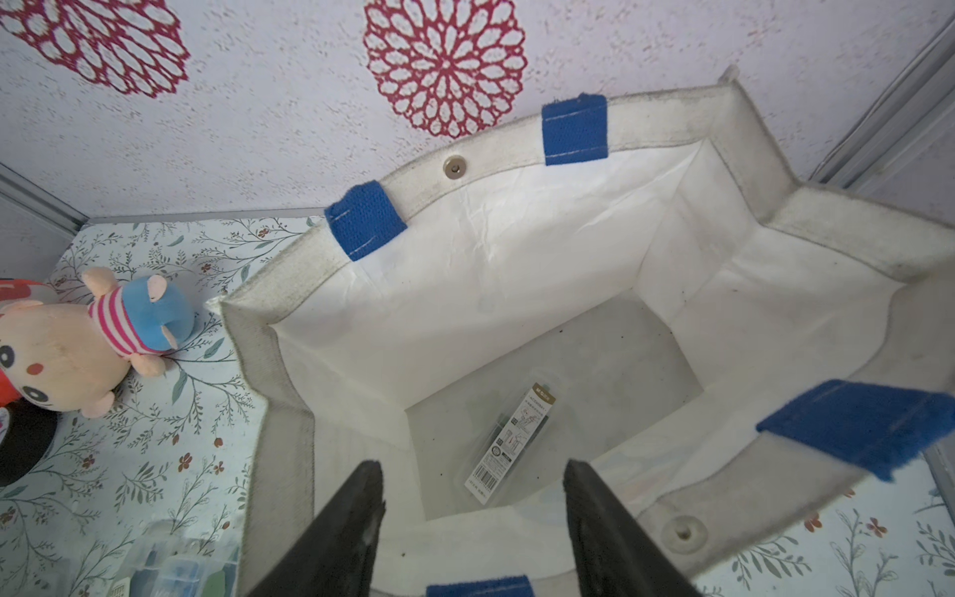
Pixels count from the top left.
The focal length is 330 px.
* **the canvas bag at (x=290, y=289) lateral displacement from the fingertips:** 103 mm left
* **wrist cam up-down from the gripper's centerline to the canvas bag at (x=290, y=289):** 7 mm up
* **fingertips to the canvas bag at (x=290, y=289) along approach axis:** 102 mm
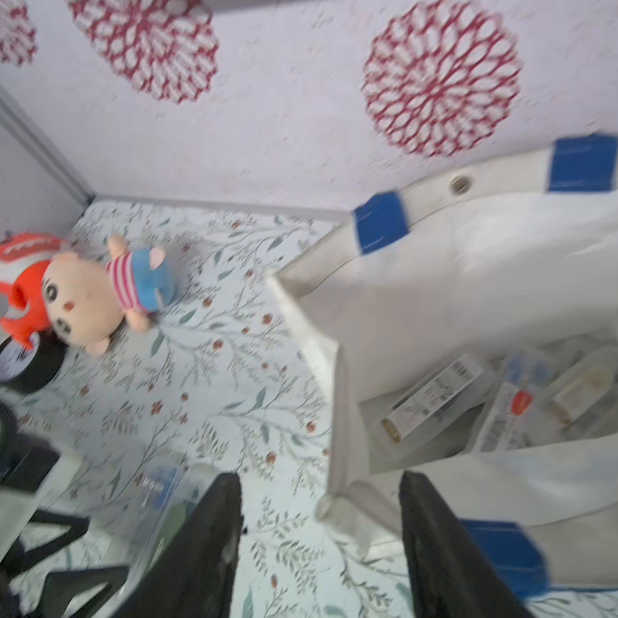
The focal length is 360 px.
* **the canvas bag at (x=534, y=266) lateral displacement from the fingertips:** 180 mm right
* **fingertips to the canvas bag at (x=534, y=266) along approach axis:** 221 mm
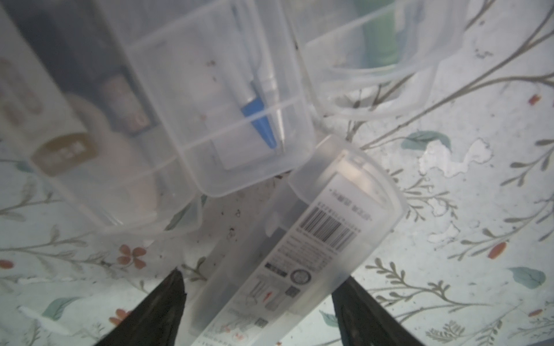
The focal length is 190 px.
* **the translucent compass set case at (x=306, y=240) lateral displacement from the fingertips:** 16 mm right
